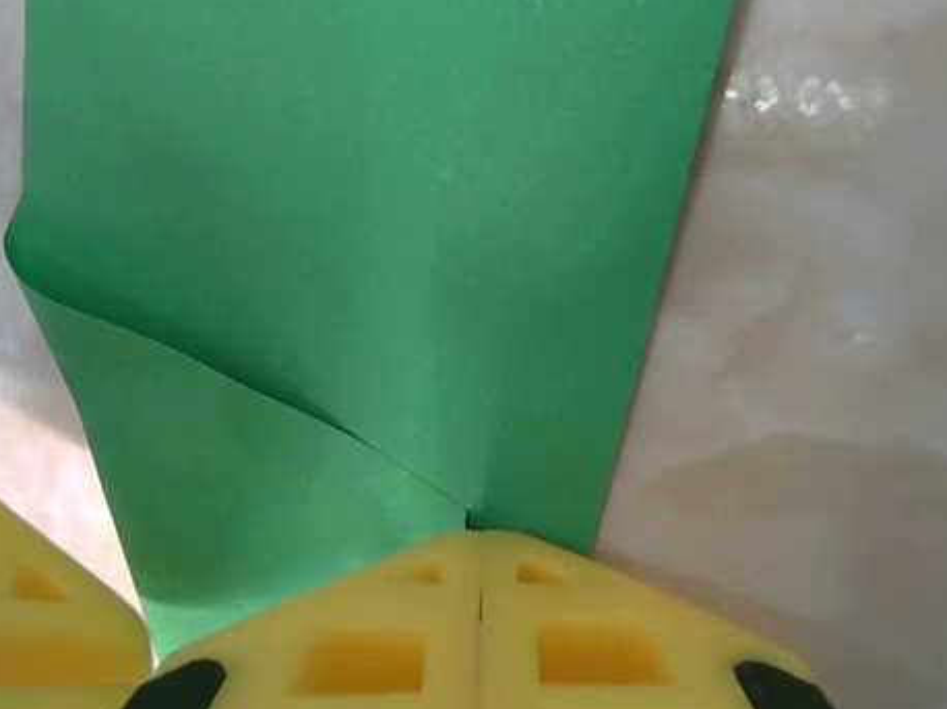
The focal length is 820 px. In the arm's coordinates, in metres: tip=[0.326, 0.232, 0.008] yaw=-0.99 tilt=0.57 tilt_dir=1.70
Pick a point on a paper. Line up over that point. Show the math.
Paper: at (400, 71)
Spot straight below the gripper: (489, 568)
Offset right in the picture ≈ -0.009 m
Offset up in the picture ≈ 0.056 m
Picture right, in the arm's axes = (cos(yaw), sin(yaw)) = (cos(-0.99), sin(-0.99)) = (0.549, -0.836)
Picture up, in the arm's axes = (-sin(yaw), cos(yaw)) = (0.836, 0.549)
Move = offset right × picture right + offset up × picture up = -0.009 × (0.549, -0.836) + 0.056 × (0.836, 0.549) = (0.042, 0.038) m
New position = tip + move = (0.326, 0.232) + (0.042, 0.038) = (0.368, 0.270) m
Length of the move = √(0.042² + 0.038²) = 0.057 m
Lined up to begin with (within 0.02 m)? 0.057 ≥ 0.02, so no
